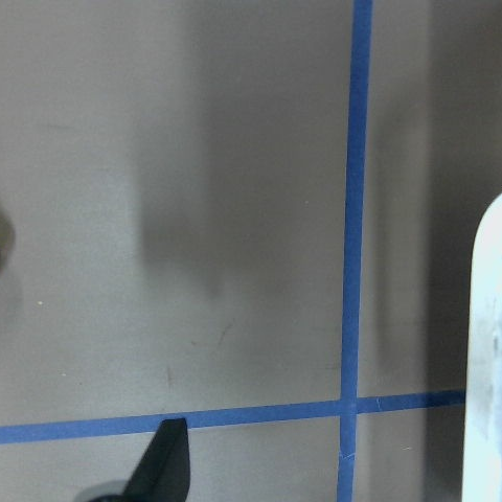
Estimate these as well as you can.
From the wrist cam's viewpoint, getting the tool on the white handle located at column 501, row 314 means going up.
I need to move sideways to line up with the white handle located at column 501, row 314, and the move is 46 millimetres right.
